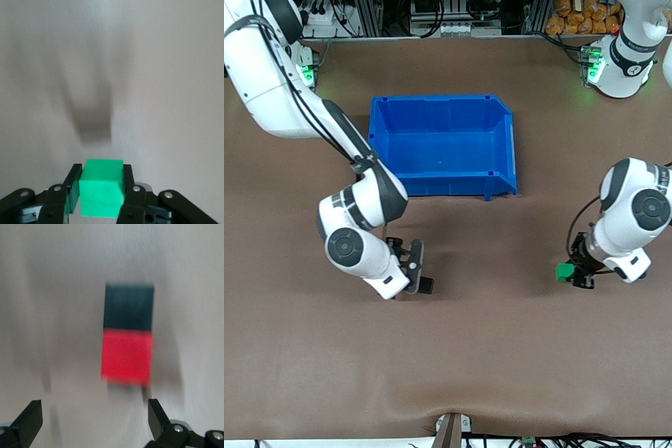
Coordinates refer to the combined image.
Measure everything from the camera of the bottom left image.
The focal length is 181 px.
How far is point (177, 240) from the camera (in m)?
0.157
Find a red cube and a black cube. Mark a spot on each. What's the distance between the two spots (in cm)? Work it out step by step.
Red cube: pixel (126, 357), depth: about 12.7 cm
Black cube: pixel (129, 307), depth: about 12.7 cm
Difference in the image plane: about 3.5 cm
Depth difference = 12.7 - 12.7 = 0.0 cm
Straight-line distance = sqrt(difference in the image plane^2 + depth difference^2) = sqrt(3.5^2 + 0.0^2) = 3.5 cm
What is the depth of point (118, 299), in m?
0.129
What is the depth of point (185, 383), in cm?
15.8
